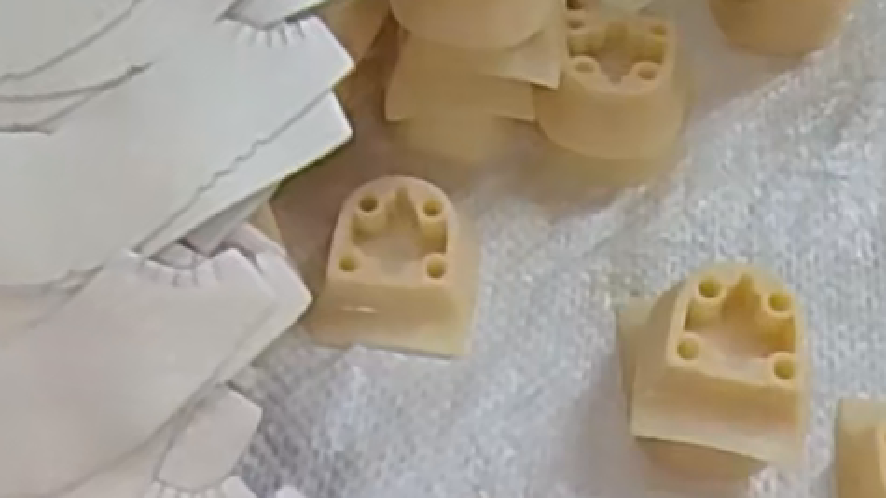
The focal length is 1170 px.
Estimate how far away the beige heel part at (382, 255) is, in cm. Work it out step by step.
Endpoints: (392, 175), (393, 349)
True size ≈ 4.3 cm
Size in pixels = √((393 − 392)² + (349 − 175)²) = 174 px
Distance from the camera = focal length × true size ÷ size in pixels = 1170 × 4.3 ÷ 174 = 28.9 cm
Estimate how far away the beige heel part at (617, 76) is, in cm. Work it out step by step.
Endpoints: (609, 11), (609, 160)
True size ≈ 3.9 cm
Size in pixels = 160 − 11 = 149 px
Distance from the camera = focal length × true size ÷ size in pixels = 1170 × 3.9 ÷ 149 = 30.6 cm
